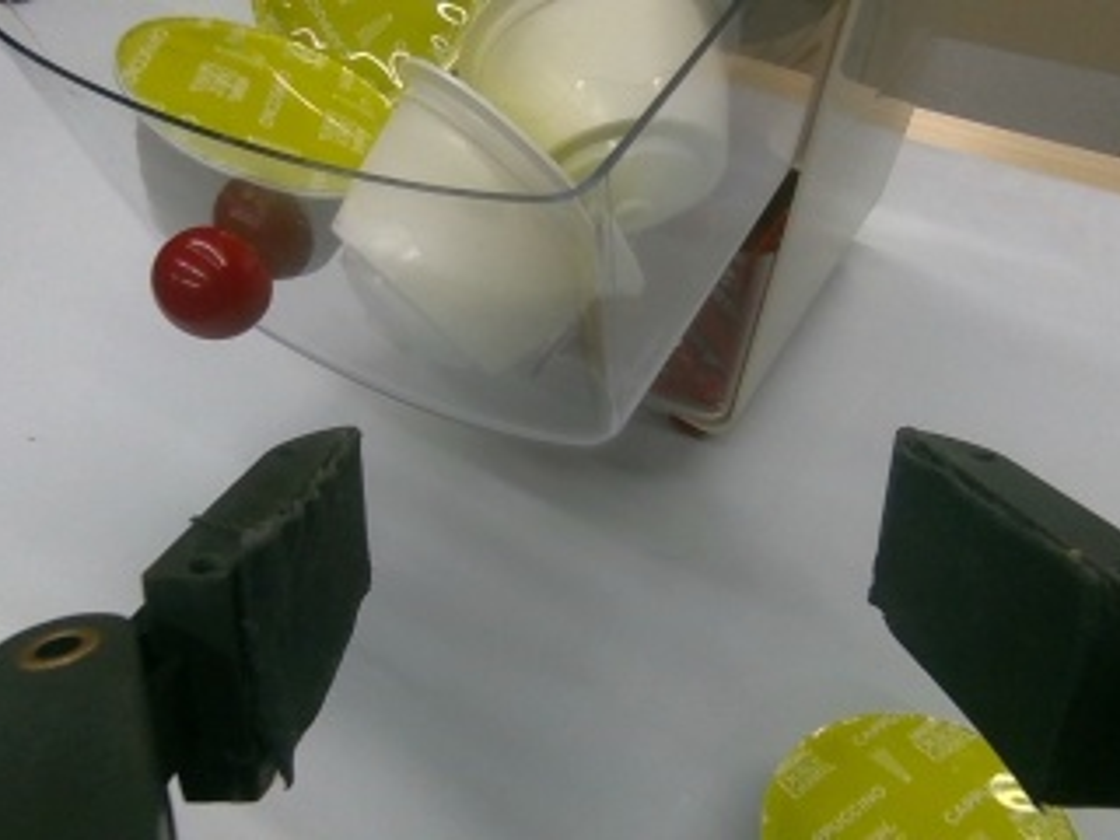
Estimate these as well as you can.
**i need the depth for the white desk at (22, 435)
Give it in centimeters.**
24 centimeters

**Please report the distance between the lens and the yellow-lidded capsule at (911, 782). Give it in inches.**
6 inches

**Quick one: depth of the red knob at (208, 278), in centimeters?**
11 centimeters

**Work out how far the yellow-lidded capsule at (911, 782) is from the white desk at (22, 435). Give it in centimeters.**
26 centimeters

